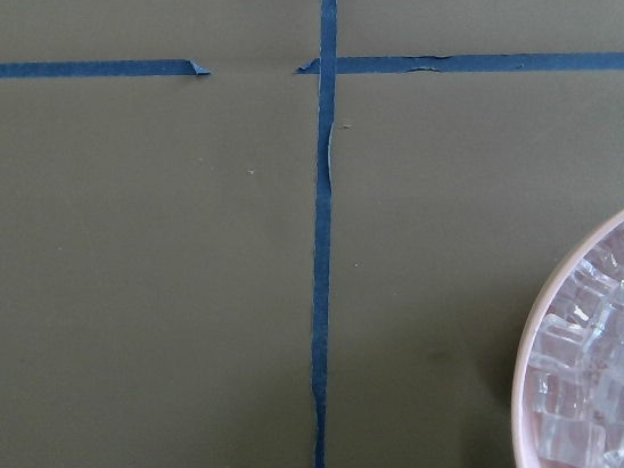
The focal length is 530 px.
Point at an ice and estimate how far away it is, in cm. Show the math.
Position in the image: (573, 442)
Edge pixels: (539, 436), (602, 448)
Size in pixels = sqrt((602 - 539)**2 + (448 - 436)**2) = 64 px
Real size ~ 3.0 cm
Distance = focal length * real size / size in pixels = 530 * 3.0 / 64 = 24.8 cm
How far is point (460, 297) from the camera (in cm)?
31.0
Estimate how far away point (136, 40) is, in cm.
33.4
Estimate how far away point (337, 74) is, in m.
0.321
